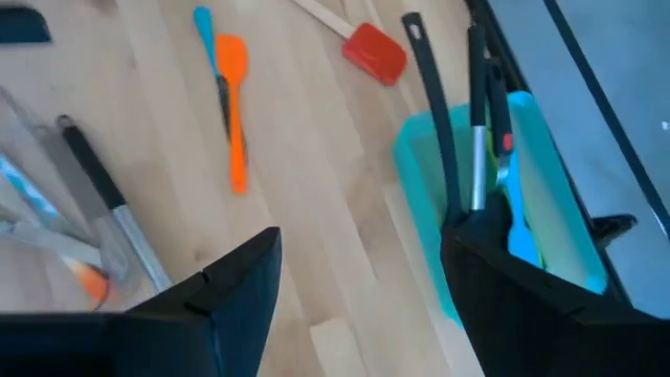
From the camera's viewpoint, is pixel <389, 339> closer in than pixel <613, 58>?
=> Yes.
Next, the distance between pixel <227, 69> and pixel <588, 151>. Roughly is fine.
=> Roughly 1.7 m.
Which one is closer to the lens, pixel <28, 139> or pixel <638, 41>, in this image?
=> Pixel <28, 139>.
